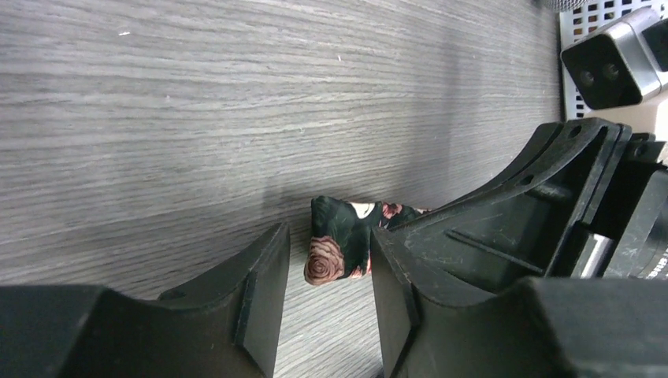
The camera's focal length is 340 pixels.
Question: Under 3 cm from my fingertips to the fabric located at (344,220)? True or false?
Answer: true

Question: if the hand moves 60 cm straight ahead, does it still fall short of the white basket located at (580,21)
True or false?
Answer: false

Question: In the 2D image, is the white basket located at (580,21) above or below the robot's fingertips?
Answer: above

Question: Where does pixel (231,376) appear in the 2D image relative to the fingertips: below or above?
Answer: below

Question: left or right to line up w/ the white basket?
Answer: right

